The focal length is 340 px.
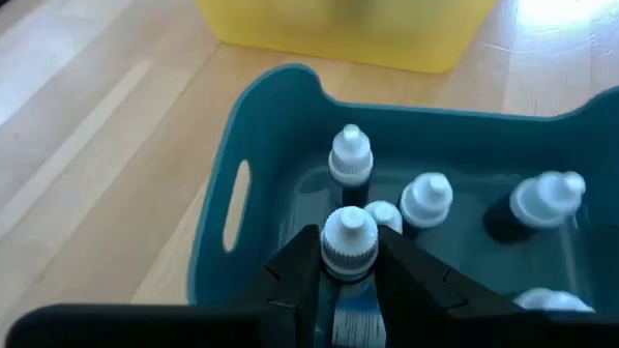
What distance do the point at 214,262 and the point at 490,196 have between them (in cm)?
13.0

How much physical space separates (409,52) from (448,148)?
0.081 meters

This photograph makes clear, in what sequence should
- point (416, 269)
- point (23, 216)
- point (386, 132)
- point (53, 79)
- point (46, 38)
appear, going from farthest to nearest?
point (46, 38) > point (53, 79) > point (23, 216) > point (386, 132) > point (416, 269)

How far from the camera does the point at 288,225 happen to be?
0.155 meters

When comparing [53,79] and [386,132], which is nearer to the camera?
[386,132]

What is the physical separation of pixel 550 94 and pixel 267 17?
177mm

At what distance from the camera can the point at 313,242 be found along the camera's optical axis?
0.089m

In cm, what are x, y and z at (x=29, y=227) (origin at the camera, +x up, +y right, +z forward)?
(-2.7, -14.3, 17.1)

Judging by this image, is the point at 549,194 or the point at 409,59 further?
the point at 409,59

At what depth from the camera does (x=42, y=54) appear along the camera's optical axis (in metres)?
0.242

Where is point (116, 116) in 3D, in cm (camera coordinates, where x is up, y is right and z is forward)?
(3.5, -11.9, 20.7)

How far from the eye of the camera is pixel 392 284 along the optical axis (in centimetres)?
8.3

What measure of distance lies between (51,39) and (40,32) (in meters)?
0.014

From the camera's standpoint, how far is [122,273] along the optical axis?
0.156 meters

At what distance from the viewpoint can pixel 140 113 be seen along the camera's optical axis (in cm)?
20.8

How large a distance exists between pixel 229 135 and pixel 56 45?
219 millimetres

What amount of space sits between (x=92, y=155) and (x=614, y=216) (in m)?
0.253

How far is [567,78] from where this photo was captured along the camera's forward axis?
203 mm

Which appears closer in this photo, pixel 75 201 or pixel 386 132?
pixel 386 132

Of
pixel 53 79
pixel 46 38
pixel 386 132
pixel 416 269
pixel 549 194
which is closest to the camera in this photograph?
pixel 416 269

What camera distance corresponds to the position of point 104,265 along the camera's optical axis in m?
0.158

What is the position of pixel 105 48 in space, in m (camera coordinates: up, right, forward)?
(0.090, -0.147, 0.242)

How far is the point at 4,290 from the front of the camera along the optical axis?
0.155 metres
